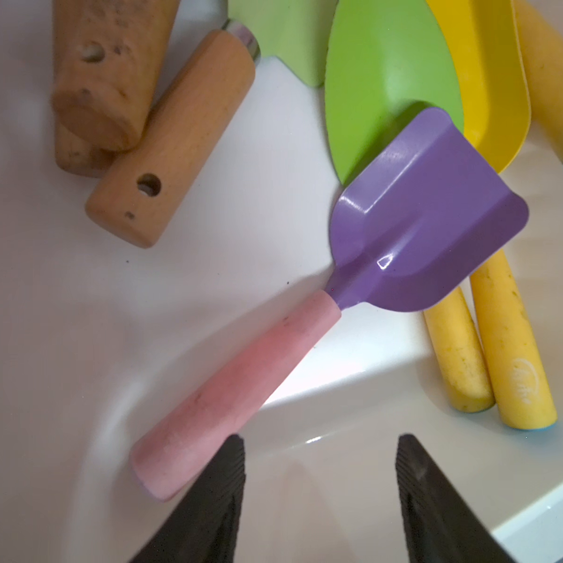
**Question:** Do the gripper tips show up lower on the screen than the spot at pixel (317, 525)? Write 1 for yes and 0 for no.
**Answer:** 0

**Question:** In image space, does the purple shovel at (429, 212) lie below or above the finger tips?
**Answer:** above

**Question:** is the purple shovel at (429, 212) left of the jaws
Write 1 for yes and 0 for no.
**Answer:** 0

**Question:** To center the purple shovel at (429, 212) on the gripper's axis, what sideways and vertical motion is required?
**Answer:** 54 millimeters right / 45 millimeters up

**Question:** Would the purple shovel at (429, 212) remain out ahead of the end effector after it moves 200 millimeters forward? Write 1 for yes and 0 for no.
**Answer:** 0

